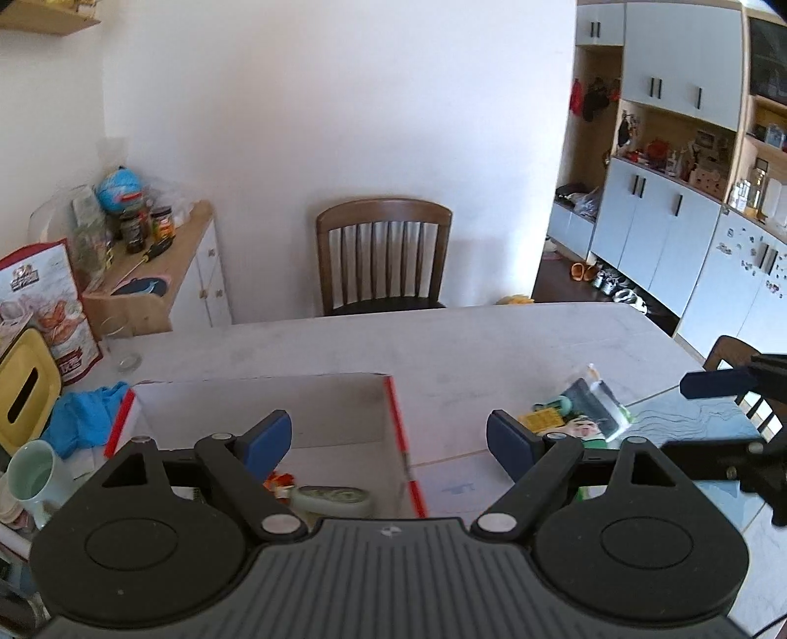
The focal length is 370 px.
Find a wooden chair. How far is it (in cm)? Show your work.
Pixel: (384, 256)
Edge pixels: (318, 259), (447, 250)
Apparent size = sqrt((447 - 318)^2 + (259 - 250)^2) = 129 px
True size: about 43.6 cm
Distance from the camera = focal length * true size / apparent size = 370 * 43.6 / 129 = 125.1 cm
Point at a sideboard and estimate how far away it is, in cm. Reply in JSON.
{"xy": [163, 275], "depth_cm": 67.3}
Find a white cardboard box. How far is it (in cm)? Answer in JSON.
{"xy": [256, 408], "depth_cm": 36.0}
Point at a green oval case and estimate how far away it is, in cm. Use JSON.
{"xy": [335, 497], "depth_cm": 32.6}
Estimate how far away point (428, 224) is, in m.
1.217
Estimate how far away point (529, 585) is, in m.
0.043
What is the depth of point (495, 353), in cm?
57.3
